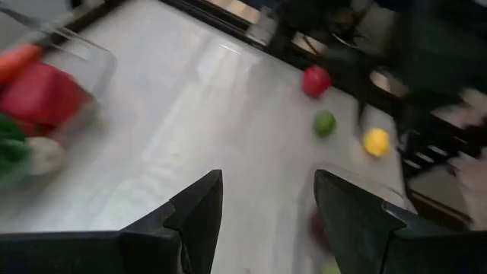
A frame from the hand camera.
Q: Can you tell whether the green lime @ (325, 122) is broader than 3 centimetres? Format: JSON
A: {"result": true}
